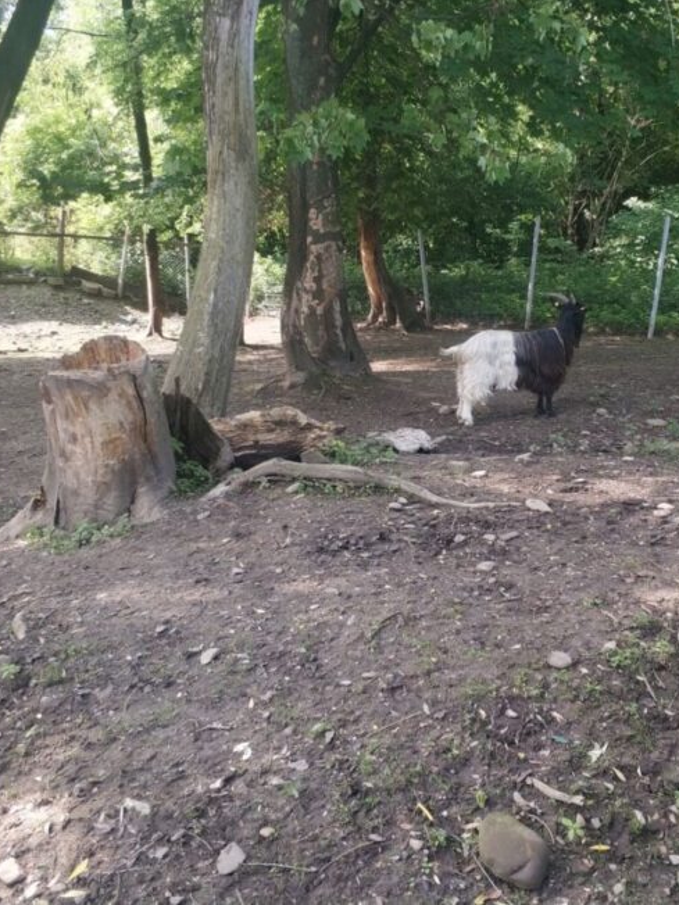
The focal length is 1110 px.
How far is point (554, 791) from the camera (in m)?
2.934
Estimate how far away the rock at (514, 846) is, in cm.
254.0
